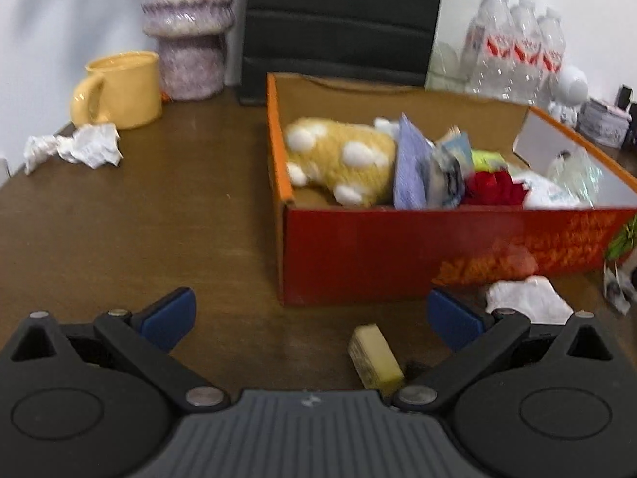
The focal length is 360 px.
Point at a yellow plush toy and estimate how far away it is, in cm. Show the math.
Pixel: (339, 162)
Opposite edges: (331, 195), (343, 122)
Size in the image = sqrt((343 - 331)^2 + (195 - 122)^2) = 74 px
Real size: about 5.9 cm
Depth = focal length * real size / size in the image = 360 * 5.9 / 74 = 28.7 cm
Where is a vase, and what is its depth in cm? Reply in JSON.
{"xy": [188, 11], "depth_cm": 39.8}
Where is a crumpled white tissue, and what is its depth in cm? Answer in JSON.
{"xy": [528, 298], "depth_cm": 17.7}
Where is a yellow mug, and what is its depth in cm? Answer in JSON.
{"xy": [120, 97], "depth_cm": 36.2}
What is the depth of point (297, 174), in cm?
28.8
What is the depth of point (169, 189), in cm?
28.9
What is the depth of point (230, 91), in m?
0.52
